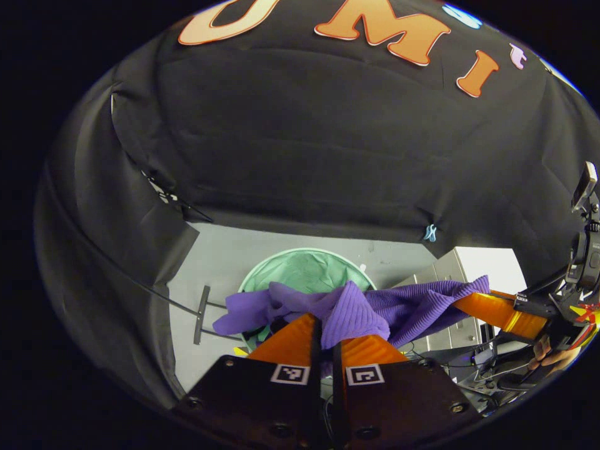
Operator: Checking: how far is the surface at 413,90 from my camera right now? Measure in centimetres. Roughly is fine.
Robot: 34
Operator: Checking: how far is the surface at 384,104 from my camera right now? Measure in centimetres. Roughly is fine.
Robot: 40
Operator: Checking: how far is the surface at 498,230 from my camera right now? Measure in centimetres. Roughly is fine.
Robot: 66
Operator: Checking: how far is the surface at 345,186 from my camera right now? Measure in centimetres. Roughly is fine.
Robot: 71
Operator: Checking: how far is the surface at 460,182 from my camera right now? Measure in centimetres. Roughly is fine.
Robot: 57
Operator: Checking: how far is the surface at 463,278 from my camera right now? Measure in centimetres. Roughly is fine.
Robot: 41
